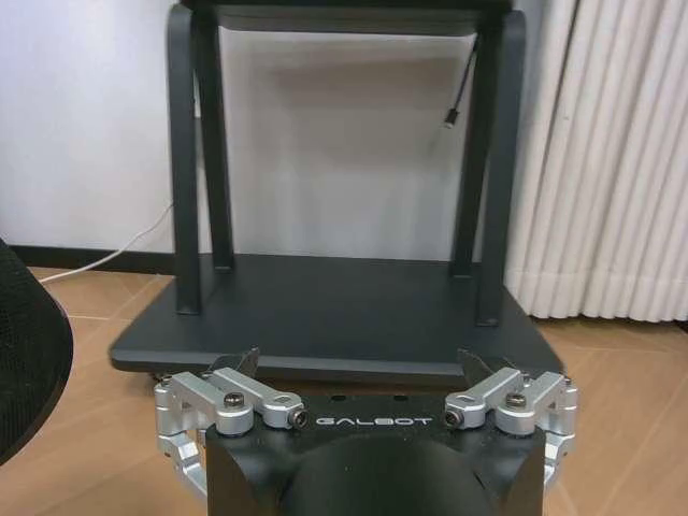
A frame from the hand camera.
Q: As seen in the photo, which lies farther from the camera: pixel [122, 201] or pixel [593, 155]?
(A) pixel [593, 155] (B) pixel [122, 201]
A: B
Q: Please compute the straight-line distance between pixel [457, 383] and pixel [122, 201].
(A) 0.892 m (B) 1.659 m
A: A
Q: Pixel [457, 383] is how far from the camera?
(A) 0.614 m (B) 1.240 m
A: A
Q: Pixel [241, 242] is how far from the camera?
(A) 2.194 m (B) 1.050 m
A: B
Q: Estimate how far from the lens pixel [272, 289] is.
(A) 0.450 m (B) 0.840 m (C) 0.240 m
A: B
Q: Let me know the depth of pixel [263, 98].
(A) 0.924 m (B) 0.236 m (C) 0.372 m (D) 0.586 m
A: A
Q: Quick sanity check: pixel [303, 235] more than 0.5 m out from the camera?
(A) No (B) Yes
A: B
